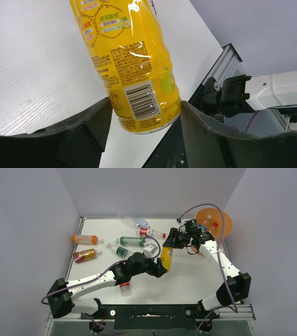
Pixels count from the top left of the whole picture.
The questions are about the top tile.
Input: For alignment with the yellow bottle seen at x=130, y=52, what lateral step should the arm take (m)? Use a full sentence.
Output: To line the gripper up with the yellow bottle seen at x=130, y=52, it needs to move 0.011 m to the left.
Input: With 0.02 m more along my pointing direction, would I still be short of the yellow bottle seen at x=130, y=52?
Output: no
